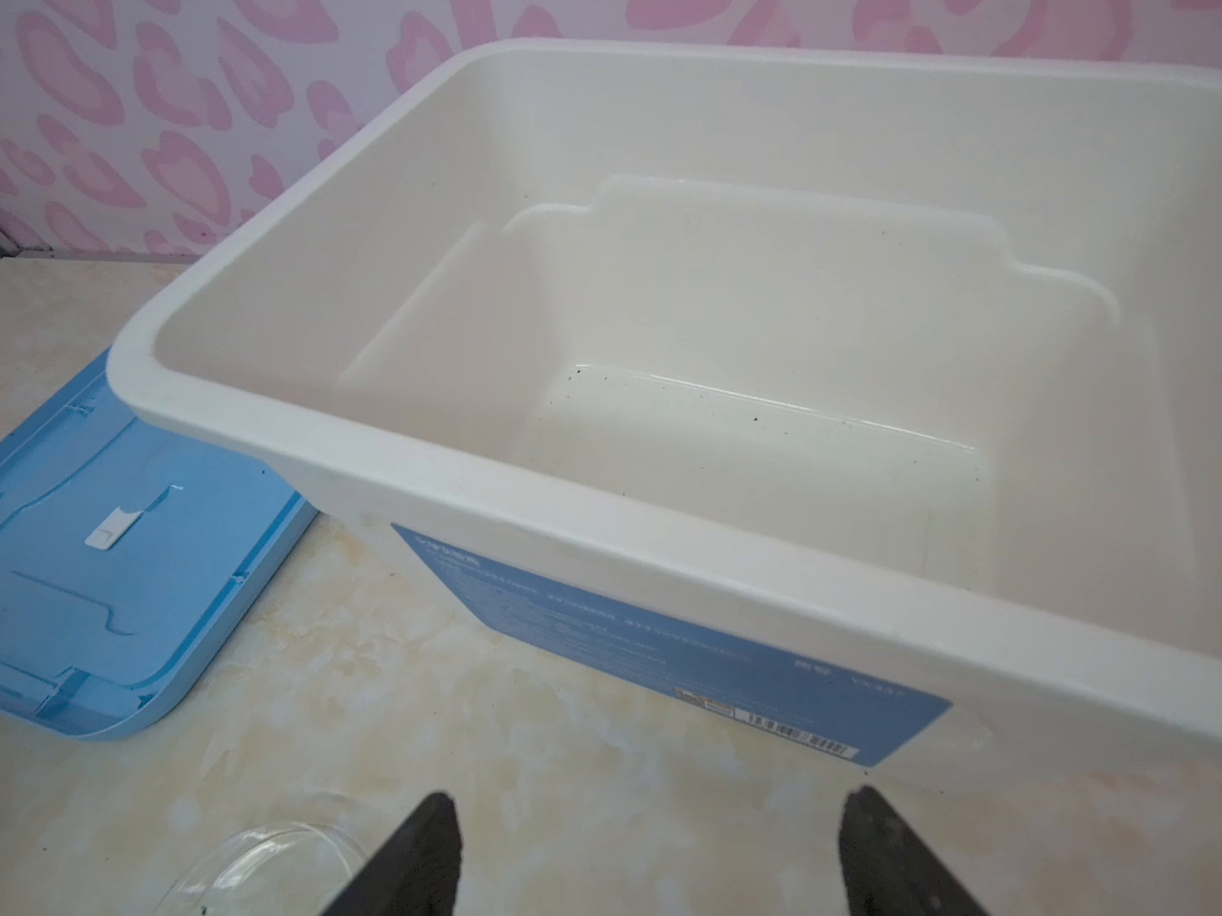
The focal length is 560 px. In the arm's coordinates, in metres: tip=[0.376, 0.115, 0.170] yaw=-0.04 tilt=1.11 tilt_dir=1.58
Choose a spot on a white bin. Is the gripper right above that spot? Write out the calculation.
White bin: at (714, 556)
Going straight down, the gripper lands at: (680, 894)
Offset right in the picture ≈ 0.016 m
Offset up in the picture ≈ 0.041 m
Picture right, in the arm's axes = (cos(yaw), sin(yaw)) = (cos(-0.04), sin(-0.04)) = (0.999, -0.040)
Picture up, in the arm's axes = (-sin(yaw), cos(yaw)) = (0.040, 0.999)
Move = offset right × picture right + offset up × picture up = 0.016 × (0.999, -0.040) + 0.041 × (0.040, 0.999) = (0.018, 0.040) m
New position = tip + move = (0.376, 0.115) + (0.018, 0.040) = (0.394, 0.155) m
Length of the move = √(0.018² + 0.040²) = 0.044 m
Lined up (within 0.02 m)? 0.044 ≥ 0.02, so no
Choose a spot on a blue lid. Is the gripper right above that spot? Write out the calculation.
Blue lid: at (66, 589)
Going straight down, the gripper lands at: (680, 894)
Offset right in the picture ≈ -0.348 m
Offset up in the picture ≈ 0.143 m
Picture right, in the arm's axes = (cos(yaw), sin(yaw)) = (cos(-0.04), sin(-0.04)) = (0.999, -0.040)
Picture up, in the arm's axes = (-sin(yaw), cos(yaw)) = (0.040, 0.999)
Move = offset right × picture right + offset up × picture up = -0.348 × (0.999, -0.040) + 0.143 × (0.040, 0.999) = (-0.342, 0.157) m
New position = tip + move = (0.376, 0.115) + (-0.342, 0.157) = (0.034, 0.272) m
Length of the move = √((-0.342)² + 0.157²) = 0.376 m
Lined up (within 0.02 m)? 0.376 ≥ 0.02, so no
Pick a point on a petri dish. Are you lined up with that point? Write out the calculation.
Petri dish: at (238, 885)
Going straight down, the gripper lands at: (680, 894)
Offset right in the picture ≈ -0.188 m
Offset up in the picture ≈ 0.005 m
Picture right, in the arm's axes = (cos(yaw), sin(yaw)) = (cos(-0.04), sin(-0.04)) = (0.999, -0.040)
Picture up, in the arm's axes = (-sin(yaw), cos(yaw)) = (0.040, 0.999)
Move = offset right × picture right + offset up × picture up = -0.188 × (0.999, -0.040) + 0.005 × (0.040, 0.999) = (-0.188, 0.013) m
New position = tip + move = (0.376, 0.115) + (-0.188, 0.013) = (0.188, 0.128) m
Length of the move = √((-0.188)² + 0.013²) = 0.188 m
Lined up (within 0.02 m)? 0.188 ≥ 0.02, so no
